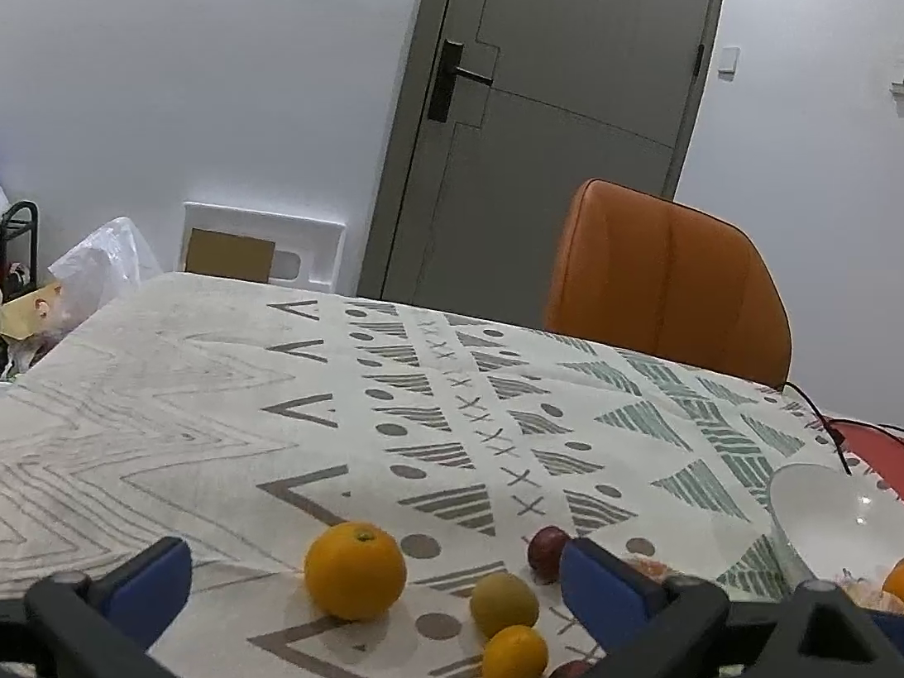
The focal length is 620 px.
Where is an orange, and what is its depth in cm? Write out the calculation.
Location: (355, 570)
Opposite edges: (303, 574), (406, 569)
Apparent size = sqrt((406 - 303)**2 + (574 - 569)**2) = 103 px
True size ~ 3.8 cm
Distance from the camera = focal length * true size / apparent size = 620 * 3.8 / 103 = 22.9 cm
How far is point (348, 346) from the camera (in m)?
0.445
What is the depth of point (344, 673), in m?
0.200
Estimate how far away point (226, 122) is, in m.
1.513
